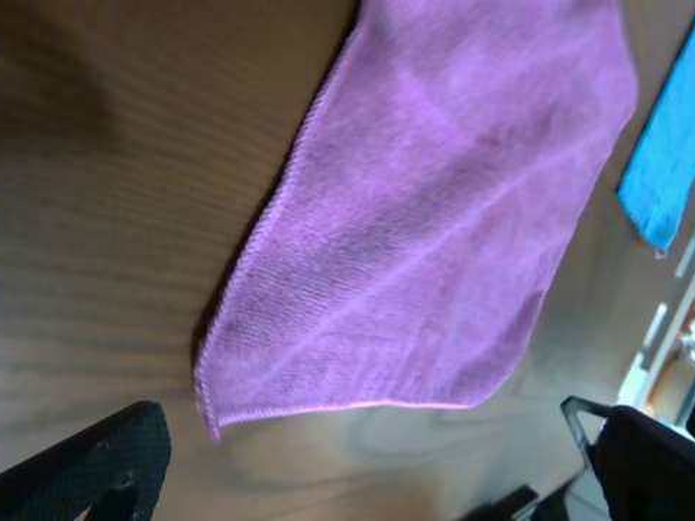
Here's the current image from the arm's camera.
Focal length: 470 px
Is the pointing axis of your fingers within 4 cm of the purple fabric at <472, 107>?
nope
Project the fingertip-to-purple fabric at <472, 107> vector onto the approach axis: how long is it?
About 19 cm along the axis.
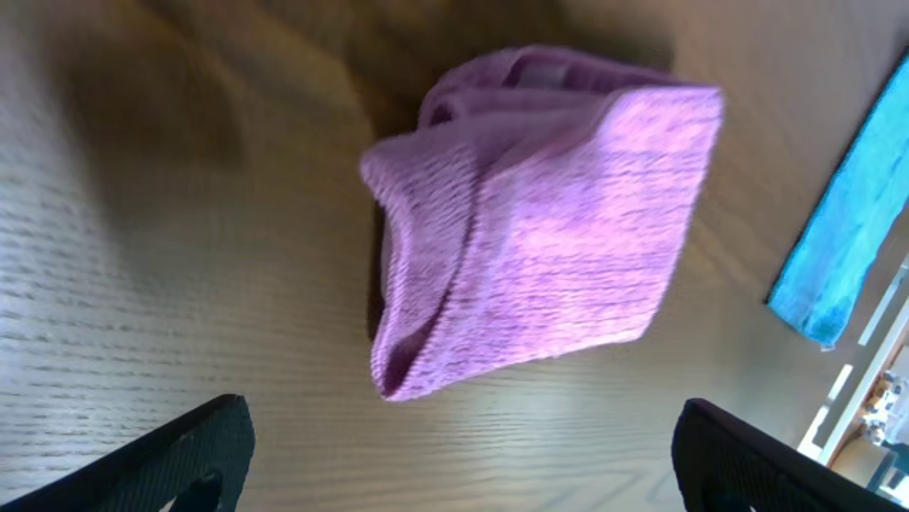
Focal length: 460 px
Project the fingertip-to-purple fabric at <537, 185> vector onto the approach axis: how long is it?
About 6 cm along the axis.
